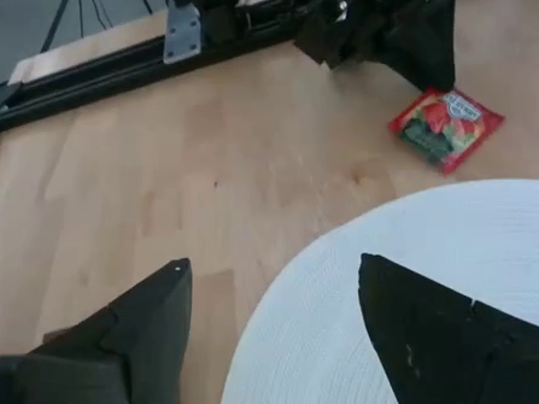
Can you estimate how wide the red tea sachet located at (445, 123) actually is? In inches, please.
roughly 2.3in
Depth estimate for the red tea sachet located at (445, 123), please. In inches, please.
12.2in, roughly.
